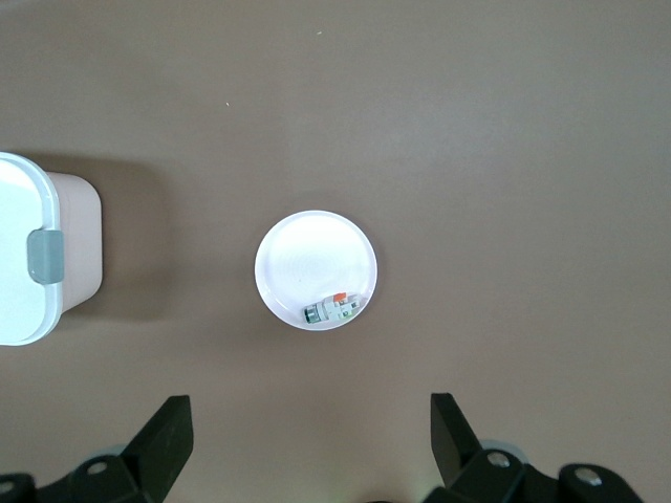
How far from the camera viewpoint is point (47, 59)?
23.34 inches

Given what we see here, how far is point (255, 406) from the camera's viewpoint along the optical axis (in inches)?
26.20

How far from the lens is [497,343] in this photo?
0.635 meters

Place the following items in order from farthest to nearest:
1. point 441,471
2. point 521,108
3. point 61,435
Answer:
point 61,435, point 521,108, point 441,471

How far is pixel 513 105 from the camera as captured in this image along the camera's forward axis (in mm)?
581

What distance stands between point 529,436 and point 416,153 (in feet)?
1.614

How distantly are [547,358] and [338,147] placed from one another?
464mm

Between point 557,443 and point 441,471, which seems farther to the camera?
point 557,443

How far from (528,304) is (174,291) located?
1.818ft

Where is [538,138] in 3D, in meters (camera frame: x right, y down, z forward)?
(0.292, -0.167, 0.587)

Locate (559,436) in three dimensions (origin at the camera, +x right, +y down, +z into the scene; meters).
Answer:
(0.361, 0.299, 0.656)

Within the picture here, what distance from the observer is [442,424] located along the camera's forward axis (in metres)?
0.129

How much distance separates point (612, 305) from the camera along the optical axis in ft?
2.033

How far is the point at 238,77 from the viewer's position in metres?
0.588

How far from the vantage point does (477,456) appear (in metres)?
0.107

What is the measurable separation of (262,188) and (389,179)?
0.624 ft

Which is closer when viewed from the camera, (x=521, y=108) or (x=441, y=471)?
(x=441, y=471)

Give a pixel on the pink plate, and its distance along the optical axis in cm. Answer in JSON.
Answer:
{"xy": [304, 258], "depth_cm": 61.8}
